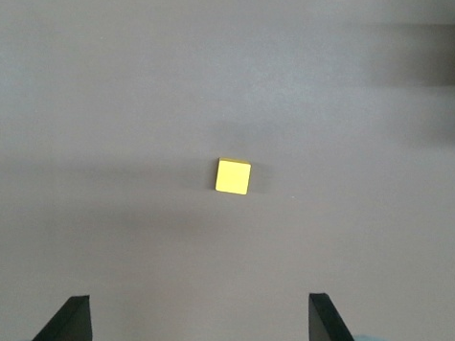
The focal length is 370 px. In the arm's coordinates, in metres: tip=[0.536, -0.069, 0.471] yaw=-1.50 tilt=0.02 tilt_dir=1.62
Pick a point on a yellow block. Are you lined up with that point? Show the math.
Yellow block: at (233, 176)
Spot straight below the gripper: (221, 172)
Error right in the picture ~ 0.019 m
Error up in the picture ~ -0.006 m
Picture right, in the arm's axes = (cos(yaw), sin(yaw)) = (cos(-1.50), sin(-1.50)) = (0.071, -0.997)
Picture up, in the arm's axes = (-sin(yaw), cos(yaw)) = (0.997, 0.071)
Move = error right * picture right + error up * picture up = 0.019 * (0.071, -0.997) + (-0.006) * (0.997, 0.071) = (-0.005, -0.019) m
New position = tip + move = (0.536, -0.069) + (-0.005, -0.019) = (0.531, -0.088) m
Length of the move = sqrt((-0.005)**2 + (-0.019)**2) = 0.01965 m
Lined up (within 0.02 m)? 0.01965 < 0.02, so yes
